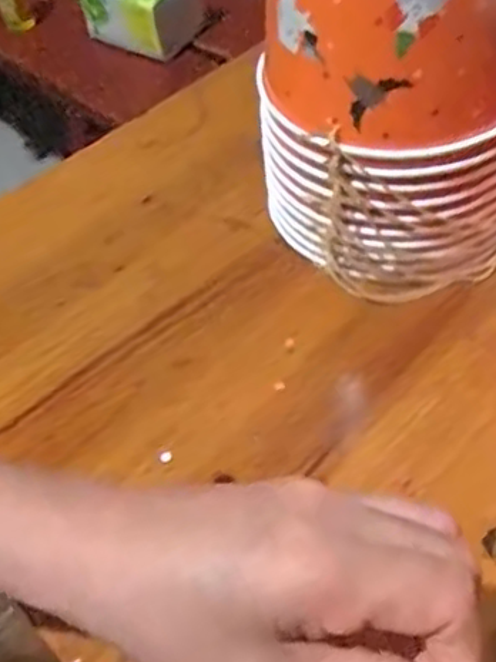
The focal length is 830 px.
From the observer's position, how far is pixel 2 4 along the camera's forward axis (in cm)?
108.9

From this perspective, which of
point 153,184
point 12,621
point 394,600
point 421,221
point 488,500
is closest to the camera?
point 394,600

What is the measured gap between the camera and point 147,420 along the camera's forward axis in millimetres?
460

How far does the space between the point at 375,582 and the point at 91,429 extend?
0.841 ft

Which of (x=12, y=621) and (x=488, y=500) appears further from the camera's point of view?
(x=12, y=621)

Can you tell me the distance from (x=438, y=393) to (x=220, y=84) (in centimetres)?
32.2

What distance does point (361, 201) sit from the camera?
457 mm

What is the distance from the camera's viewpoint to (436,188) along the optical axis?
448mm

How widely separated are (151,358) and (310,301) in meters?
0.10

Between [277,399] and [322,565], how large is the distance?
0.23m

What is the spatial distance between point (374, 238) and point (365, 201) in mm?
32

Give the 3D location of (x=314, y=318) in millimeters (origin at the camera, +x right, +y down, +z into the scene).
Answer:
(39, -8, 495)

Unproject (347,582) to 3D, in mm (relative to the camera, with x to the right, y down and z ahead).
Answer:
(27, 69, 234)

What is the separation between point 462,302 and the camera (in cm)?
48.9

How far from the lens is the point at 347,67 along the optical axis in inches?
15.81

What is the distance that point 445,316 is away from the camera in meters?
0.49

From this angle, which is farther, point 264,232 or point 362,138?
point 264,232

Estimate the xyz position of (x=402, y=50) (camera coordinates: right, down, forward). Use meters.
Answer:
(0.074, -0.135, 0.388)

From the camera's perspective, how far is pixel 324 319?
0.49 metres

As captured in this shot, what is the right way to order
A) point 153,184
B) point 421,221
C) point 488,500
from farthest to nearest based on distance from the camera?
point 153,184
point 421,221
point 488,500

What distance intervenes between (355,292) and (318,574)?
11.39 inches

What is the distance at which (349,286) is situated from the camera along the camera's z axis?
508 mm

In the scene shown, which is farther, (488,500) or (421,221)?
(421,221)
